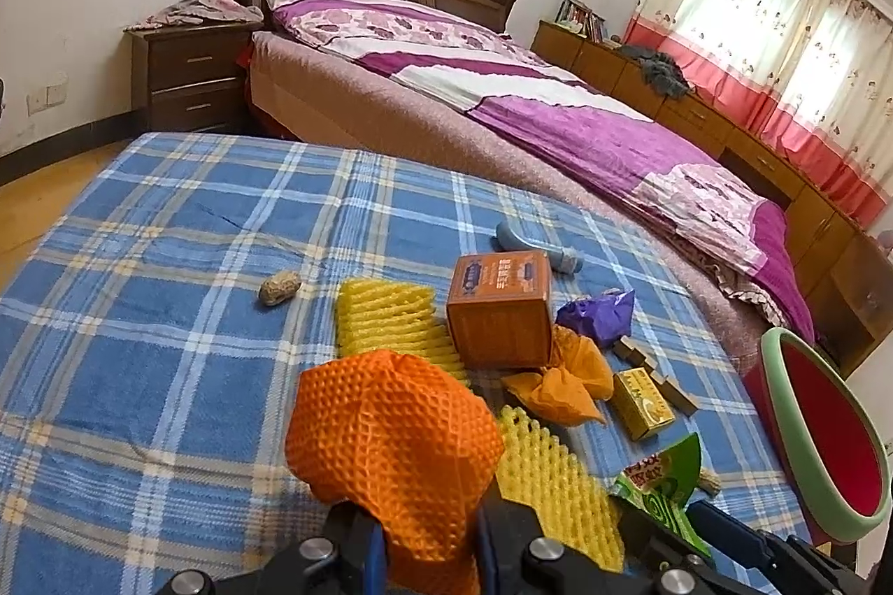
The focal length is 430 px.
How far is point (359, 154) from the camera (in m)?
0.362
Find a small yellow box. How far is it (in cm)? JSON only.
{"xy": [638, 401], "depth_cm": 22.9}
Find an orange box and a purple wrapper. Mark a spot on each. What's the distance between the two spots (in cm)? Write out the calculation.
Orange box: pixel (498, 316), depth ≈ 19.9 cm
Purple wrapper: pixel (603, 319), depth ≈ 26.2 cm
Offset in the image plane ≈ 7.8 cm
Depth offset = 26.2 - 19.9 = 6.3 cm
Total distance = √(offset in the image plane² + depth offset²) = √(7.8² + 6.3²) = 10.0 cm
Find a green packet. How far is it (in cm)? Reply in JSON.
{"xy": [658, 483], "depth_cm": 19.2}
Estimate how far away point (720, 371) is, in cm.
31.8
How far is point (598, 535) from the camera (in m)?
0.168
